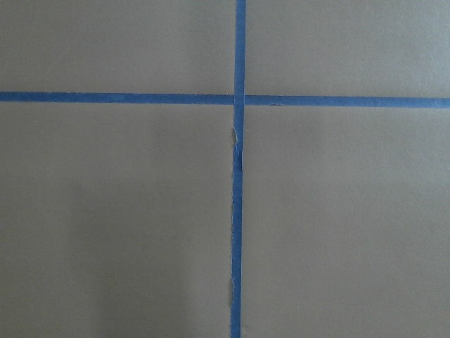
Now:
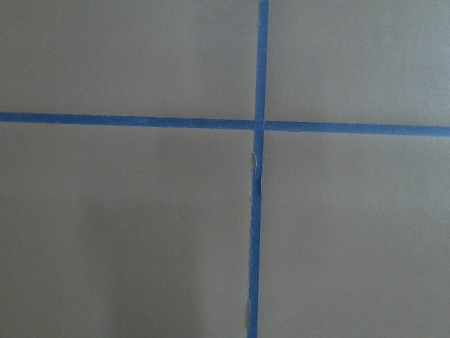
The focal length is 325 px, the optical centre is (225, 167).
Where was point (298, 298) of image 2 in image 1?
[282, 274]
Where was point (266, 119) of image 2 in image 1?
[245, 93]
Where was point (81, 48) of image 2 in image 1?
[53, 23]
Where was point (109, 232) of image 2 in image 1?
[87, 212]
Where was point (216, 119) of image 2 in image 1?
[194, 94]
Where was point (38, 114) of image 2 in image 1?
[11, 92]
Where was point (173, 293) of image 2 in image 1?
[154, 272]
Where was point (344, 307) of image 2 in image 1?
[329, 282]
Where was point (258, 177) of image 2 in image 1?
[239, 152]
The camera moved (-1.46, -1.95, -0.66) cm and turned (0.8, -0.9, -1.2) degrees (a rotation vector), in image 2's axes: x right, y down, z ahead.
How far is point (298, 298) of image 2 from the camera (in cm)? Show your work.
Same point in image 1: (282, 274)
Lens distortion: small
Without the rotation = (282, 274) rotated by (-0.8, 0.9, 1.2) degrees = (285, 281)
Shift in y = 281 - 298 = -17 px
Pixels from centre = 281 - 167 = 114 px
Depth = (focal length * move down - pixels from centre * move ahead) / shift = (325 * (-1.95) - 114 * (-0.66)) / (-17) = (-633.75 - (-75.24)) / (-17) = -558.51 / (-17) = 32.9 cm
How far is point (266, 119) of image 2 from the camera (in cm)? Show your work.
Same point in image 1: (245, 93)
Lens distortion: small
Without the rotation = (245, 93) rotated by (-0.8, 0.9, 1.2) degrees = (252, 98)
Shift in y = 98 - 119 = -21 px
Pixels from centre = 98 - 167 = -69 px
Depth = (focal length * move down - pixels from centre * move ahead) / shift = (325 * (-1.95) - (-69) * (-0.66)) / (-21) = (-633.75 - 45.54) / (-21) = -679.29 / (-21) = 32.3 cm
